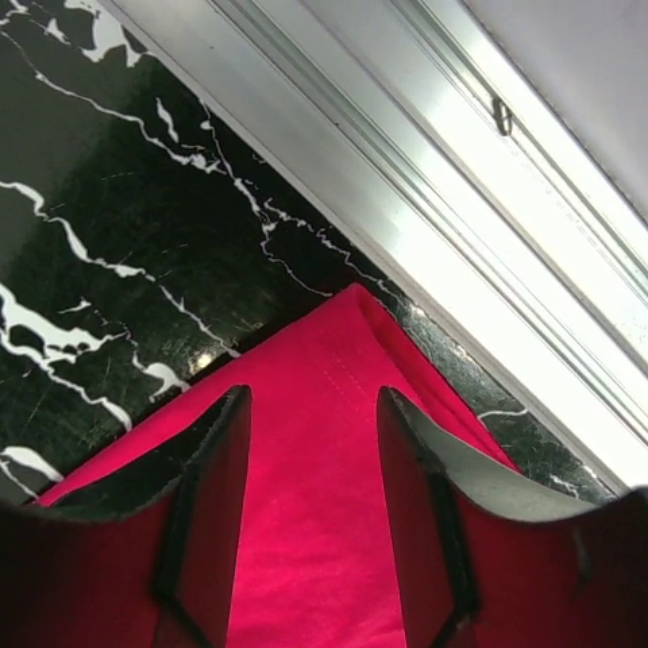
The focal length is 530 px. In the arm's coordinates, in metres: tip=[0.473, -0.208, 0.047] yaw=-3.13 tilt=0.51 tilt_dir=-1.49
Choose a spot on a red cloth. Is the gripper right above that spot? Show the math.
Red cloth: pixel (315, 573)
Going straight down, the gripper lands at: (316, 357)
Gap right in the image ≈ -0.002 m
Gap up in the image ≈ -0.102 m
Image right, in the arm's axes = (cos(yaw), sin(yaw)) = (cos(-3.13), sin(-3.13)) = (-1.000, -0.012)
Image up, in the arm's axes = (-sin(yaw), cos(yaw)) = (0.012, -1.000)
Move = gap right × image right + gap up × image up = -0.002 × (-1.000, -0.012) + (-0.102) × (0.012, -1.000) = (0.001, 0.102) m
Target = tip + move = (0.473, -0.208) + (0.001, 0.102) = (0.474, -0.106) m
Distance to move = √(0.001² + 0.102²) = 0.102 m
Lined up (within 0.02 m)? 0.102 ≥ 0.02, so no
